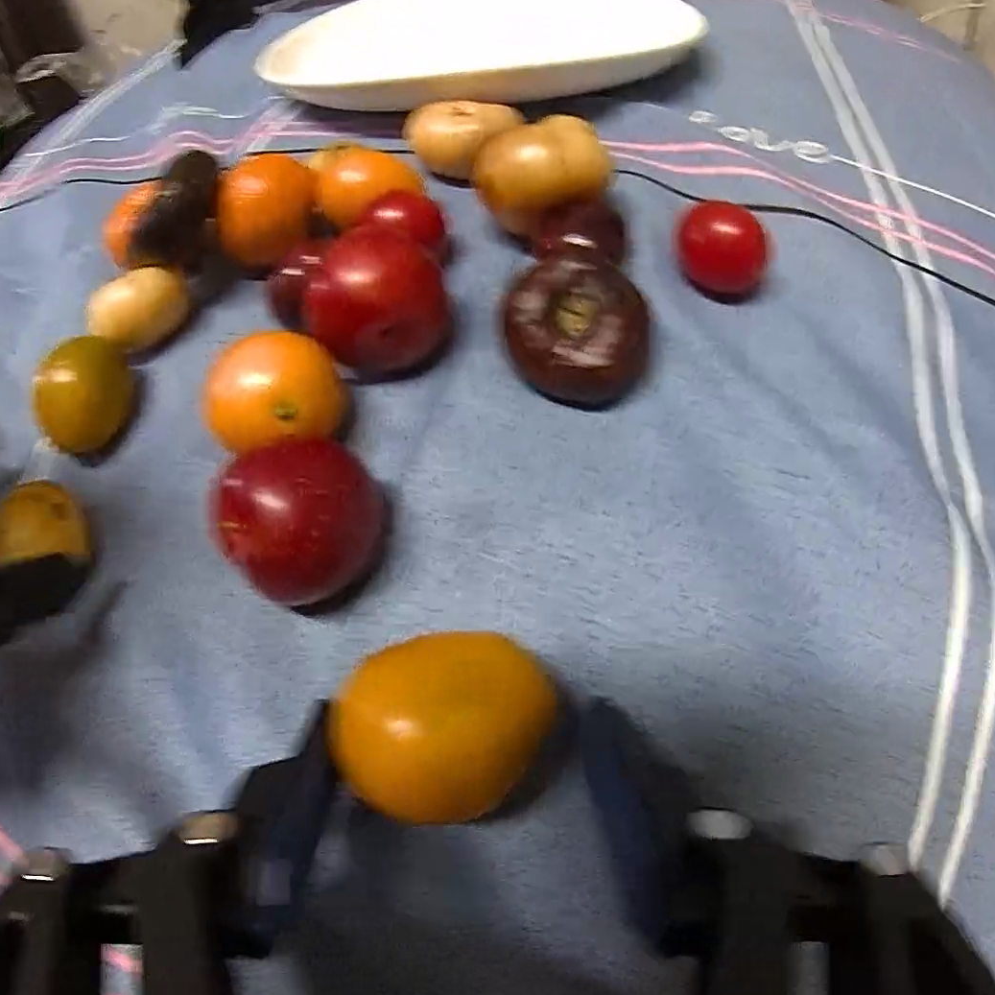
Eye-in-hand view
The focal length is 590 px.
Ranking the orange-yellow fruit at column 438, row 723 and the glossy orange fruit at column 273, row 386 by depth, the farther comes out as the glossy orange fruit.
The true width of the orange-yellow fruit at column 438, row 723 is 3.7 cm.
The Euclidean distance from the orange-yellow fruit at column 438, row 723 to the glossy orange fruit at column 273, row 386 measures 9.0 cm.
